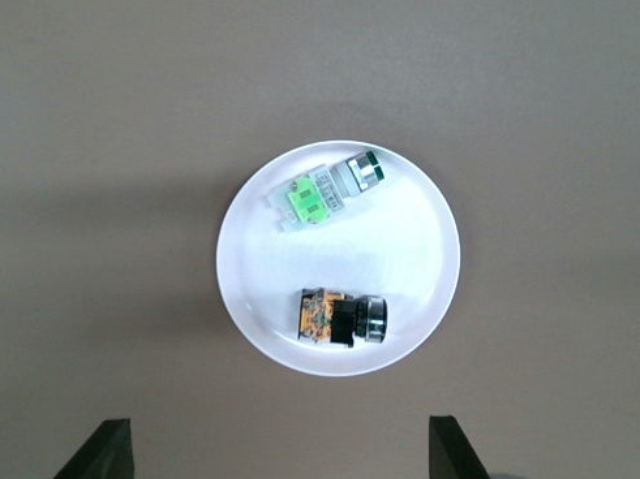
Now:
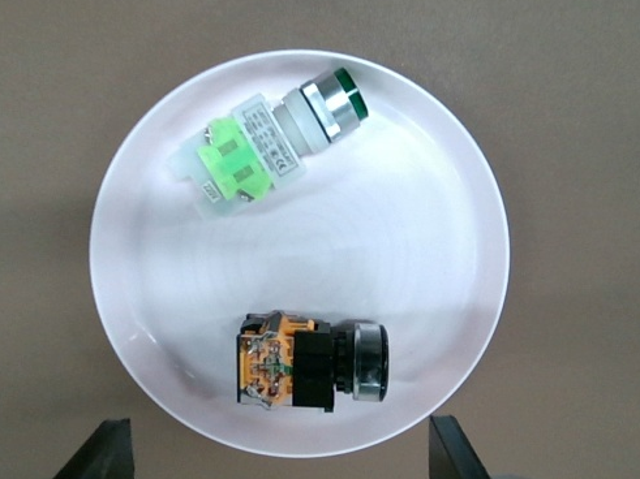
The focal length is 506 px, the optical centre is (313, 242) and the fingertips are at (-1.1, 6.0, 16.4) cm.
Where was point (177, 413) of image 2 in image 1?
[258, 343]
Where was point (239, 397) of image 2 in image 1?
[299, 336]
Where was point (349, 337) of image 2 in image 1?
[365, 305]
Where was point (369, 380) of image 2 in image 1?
[375, 330]
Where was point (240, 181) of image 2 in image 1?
[310, 212]
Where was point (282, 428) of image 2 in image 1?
[322, 356]
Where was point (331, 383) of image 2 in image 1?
[353, 330]
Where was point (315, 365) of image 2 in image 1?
[344, 320]
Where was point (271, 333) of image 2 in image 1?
[320, 300]
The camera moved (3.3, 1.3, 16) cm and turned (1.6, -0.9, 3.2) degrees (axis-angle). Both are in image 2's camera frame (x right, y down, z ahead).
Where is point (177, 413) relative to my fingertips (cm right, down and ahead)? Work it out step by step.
In image 1: (258, 343)
Lens distortion: small
Corrected for the turn = (258, 343) rotated by (-1.6, 0.9, -3.2) degrees = (272, 360)
Parallax in x = 272 − 177 = 95 px
Pixels from centre = 272 − 313 = -41 px
Depth = (focal length × move right − pixels from centre × move ahead) ÷ parallax = (506 × 3.3 − (-41) × 16) ÷ 95 = (1669.8 − (-656)) ÷ 95 = 2325.8 ÷ 95 = 24.5 cm
Right of the camera = (x − centre x) × depth ÷ focal length = (177 − 313) × 24.5 ÷ 506 = -6.6 cm
Down from the camera = (y − centre y) × depth ÷ focal length = (413 − 242) × 24.5 ÷ 506 = 8.3 cm
From the fingertips = (right, down, depth) − fingertips = (-6.6, 8.3, 24.5) − (-1.1, 6.0, 16.4) = (-5.5, 2.3, 8.1) cm
Is that point where the fingertips would close? no
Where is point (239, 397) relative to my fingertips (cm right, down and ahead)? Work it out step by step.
In image 1: (299, 336)
Lens distortion: small
Corrected for the turn = (299, 336) rotated by (-1.6, 0.9, -3.2) degrees = (313, 351)
Parallax in x = 313 − 239 = 74 px
Pixels from centre = 313 − 313 = 0 px
Depth = (focal length × move right − pixels from centre × move ahead) ÷ parallax = (506 × 3.3 − 0 × 16) ÷ 74 = (1669.8 − 0) ÷ 74 = 1669.8 ÷ 74 = 22.6 cm
Right of the camera = (x − centre x) × depth ÷ focal length = (239 − 313) × 22.6 ÷ 506 = -3.3 cm
Down from the camera = (y − centre y) × depth ÷ focal length = (397 − 242) × 22.6 ÷ 506 = 6.9 cm
From the fingertips = (right, down, depth) − fingertips = (-3.3, 6.9, 22.6) − (-1.1, 6.0, 16.4) = (-2.2, 0.9, 6.2) cm
Is that point where the fingertips would close? no
